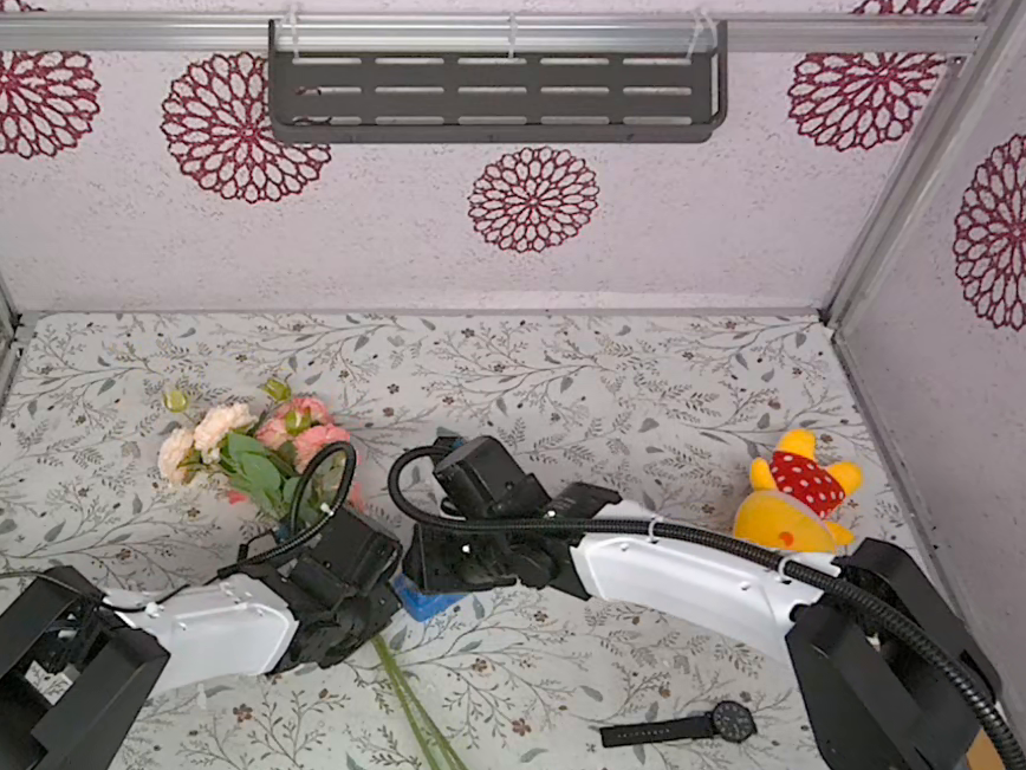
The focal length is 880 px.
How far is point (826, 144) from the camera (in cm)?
108.5
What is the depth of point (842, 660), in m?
0.466
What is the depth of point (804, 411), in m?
1.139
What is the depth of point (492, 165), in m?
1.108
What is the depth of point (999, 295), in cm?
97.1
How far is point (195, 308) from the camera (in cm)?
126.8
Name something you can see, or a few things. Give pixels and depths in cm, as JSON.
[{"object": "black wristwatch", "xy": [733, 720], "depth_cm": 87.3}]
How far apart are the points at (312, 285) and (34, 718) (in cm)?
85.0
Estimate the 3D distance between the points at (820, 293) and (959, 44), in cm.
38.5
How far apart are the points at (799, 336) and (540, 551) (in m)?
0.754
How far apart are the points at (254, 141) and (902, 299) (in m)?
0.863
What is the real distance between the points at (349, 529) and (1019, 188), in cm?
80.8
